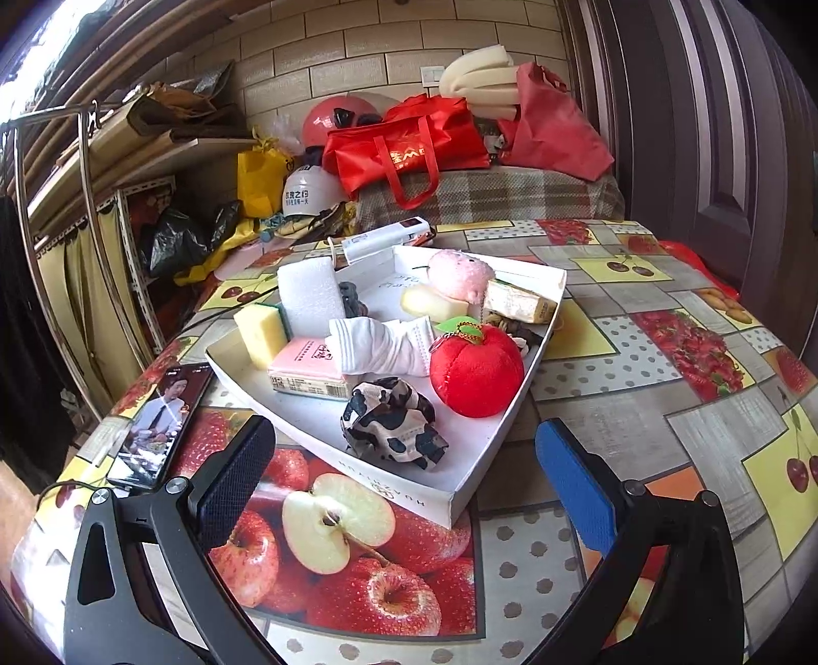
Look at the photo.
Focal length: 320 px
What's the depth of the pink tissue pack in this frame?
The camera is 23.1 cm from the pink tissue pack.

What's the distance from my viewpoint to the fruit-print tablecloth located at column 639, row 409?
About 18.8 cm.

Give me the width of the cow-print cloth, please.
Probably around 5.3 cm.

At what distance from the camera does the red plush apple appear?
Roughly 18.7 cm.

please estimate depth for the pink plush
Around 28.1 cm.

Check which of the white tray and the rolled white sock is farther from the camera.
The rolled white sock is the more distant one.

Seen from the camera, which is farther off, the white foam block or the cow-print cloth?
the white foam block

